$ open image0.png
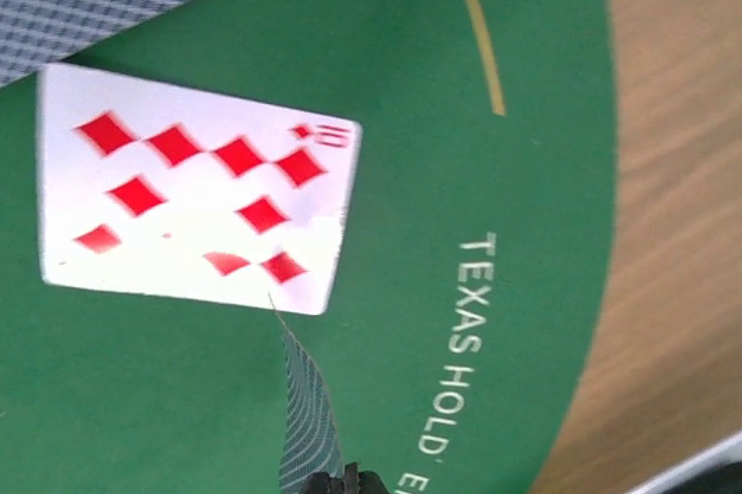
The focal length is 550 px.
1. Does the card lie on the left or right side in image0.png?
left
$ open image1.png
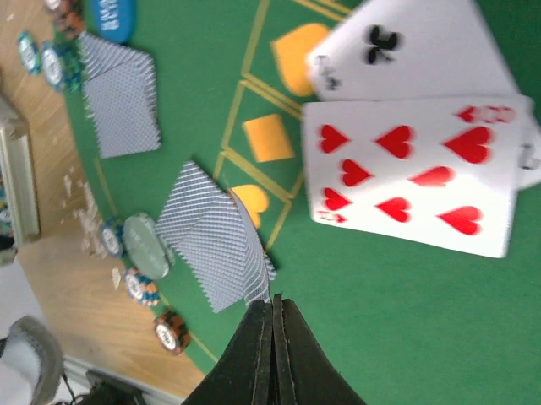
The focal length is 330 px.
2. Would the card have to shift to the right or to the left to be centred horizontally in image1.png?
left
